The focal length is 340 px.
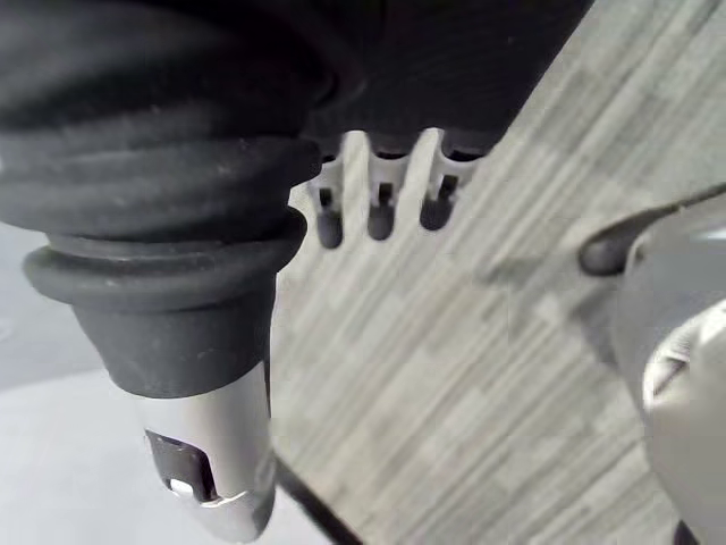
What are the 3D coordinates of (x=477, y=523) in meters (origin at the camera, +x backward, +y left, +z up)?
(-0.605, -0.214, -0.415)

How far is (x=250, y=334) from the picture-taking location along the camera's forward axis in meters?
0.07

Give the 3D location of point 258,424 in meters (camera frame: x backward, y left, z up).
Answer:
(-0.076, 0.021, -0.030)

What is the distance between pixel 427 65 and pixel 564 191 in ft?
1.74

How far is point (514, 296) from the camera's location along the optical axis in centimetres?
54.9

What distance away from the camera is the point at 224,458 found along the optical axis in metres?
0.07

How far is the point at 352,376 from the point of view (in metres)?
0.70

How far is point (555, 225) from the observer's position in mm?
516

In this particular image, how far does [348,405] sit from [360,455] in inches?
4.04

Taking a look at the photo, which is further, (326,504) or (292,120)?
(326,504)

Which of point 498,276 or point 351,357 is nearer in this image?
point 498,276

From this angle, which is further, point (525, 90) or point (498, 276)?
point (498, 276)

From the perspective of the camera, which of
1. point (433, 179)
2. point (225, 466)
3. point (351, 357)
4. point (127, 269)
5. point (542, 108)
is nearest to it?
point (127, 269)

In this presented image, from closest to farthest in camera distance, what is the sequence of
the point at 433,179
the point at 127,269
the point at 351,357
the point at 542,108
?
the point at 127,269, the point at 433,179, the point at 542,108, the point at 351,357

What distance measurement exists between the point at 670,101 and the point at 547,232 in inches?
8.54

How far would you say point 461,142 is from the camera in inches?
4.31

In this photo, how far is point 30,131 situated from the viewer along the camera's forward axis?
38 mm

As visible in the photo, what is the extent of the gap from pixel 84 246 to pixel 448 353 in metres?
0.60

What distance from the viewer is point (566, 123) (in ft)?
1.64

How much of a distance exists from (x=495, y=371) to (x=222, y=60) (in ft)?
2.00

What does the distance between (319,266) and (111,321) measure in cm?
65.9

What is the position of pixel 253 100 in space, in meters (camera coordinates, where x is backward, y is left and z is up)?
(-0.047, 0.014, 0.025)

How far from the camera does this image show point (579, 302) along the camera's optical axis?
51.2cm
